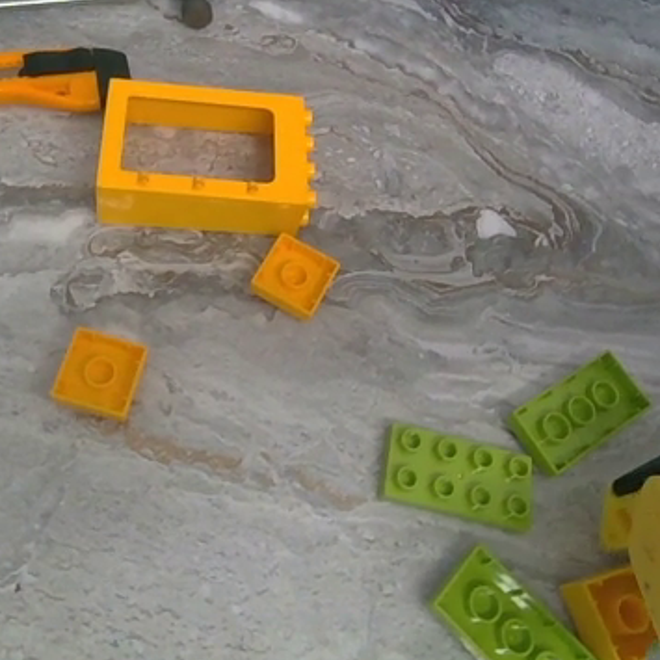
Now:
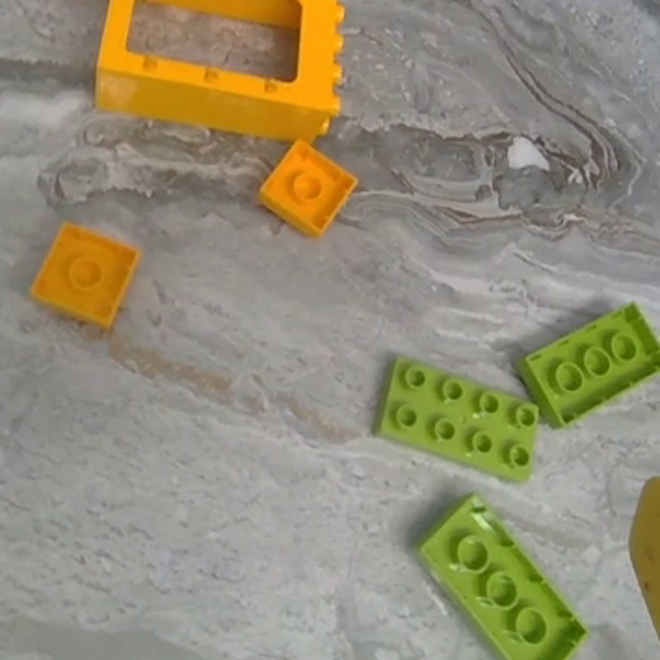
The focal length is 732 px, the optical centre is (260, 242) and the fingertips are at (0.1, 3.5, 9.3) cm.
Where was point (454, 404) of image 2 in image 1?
[451, 462]
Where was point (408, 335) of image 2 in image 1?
[402, 402]
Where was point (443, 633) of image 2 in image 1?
out of view
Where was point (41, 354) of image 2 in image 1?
[64, 450]
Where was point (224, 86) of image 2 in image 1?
[210, 192]
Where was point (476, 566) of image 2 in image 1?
[489, 616]
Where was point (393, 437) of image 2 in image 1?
[397, 499]
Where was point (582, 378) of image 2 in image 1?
[569, 426]
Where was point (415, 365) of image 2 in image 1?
[411, 429]
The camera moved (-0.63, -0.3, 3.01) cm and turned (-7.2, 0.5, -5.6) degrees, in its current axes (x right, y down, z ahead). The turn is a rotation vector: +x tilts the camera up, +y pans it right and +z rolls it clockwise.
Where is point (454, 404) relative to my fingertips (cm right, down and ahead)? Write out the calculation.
Match in image 1: (451, 462)
Lens distortion: small
With the camera's turn undone = (451, 462) rotated by (7.2, -0.5, 5.6) degrees = (421, 381)
Disparity in x = 421 - 454 = -33 px
Pixels from centre = 421 - 260 = 161 px
Depth = (focal length * move right - pixels from centre * move ahead) / disparity = (732 * (-0.63) - 161 * 3.01) / (-33) = (-461.16 - 484.61) / (-33) = -945.77 / (-33) = 28.7 cm
Right of the camera = (x - centre x) * depth / focal length = (454 - 260) * 28.7 / 732 = 7.6 cm
Down from the camera = (y - centre y) * depth / focal length = (404 - 242) * 28.7 / 732 = 6.4 cm
Offset = (right, down, depth) - fingertips = (7.6, 6.4, 28.7) - (0.1, 3.5, 9.3) = (7.5, 2.9, 19.4) cm
Is that point where the fingertips would close? no
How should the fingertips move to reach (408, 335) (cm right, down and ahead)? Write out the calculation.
Match in image 1: (402, 402)
Lens distortion: small
With the camera's turn undone = (402, 402) rotated by (7.2, -0.5, 5.6) degrees = (381, 320)
Disparity in x = 381 - 408 = -27 px
Pixels from centre = 381 - 260 = 121 px
Depth = (focal length * move right - pixels from centre * move ahead) / disparity = (732 * (-0.63) - 121 * 3.01) / (-27) = (-461.16 - 364.21) / (-27) = -825.37 / (-27) = 30.6 cm
Right of the camera = (x - centre x) * depth / focal length = (408 - 260) * 30.6 / 732 = 6.2 cm
Down from the camera = (y - centre y) * depth / focal length = (335 - 242) * 30.6 / 732 = 3.9 cm
Offset = (right, down, depth) - fingertips = (6.2, 3.9, 30.6) - (0.1, 3.5, 9.3) = (6.1, 0.4, 21.3) cm
Is that point where the fingertips would close? no
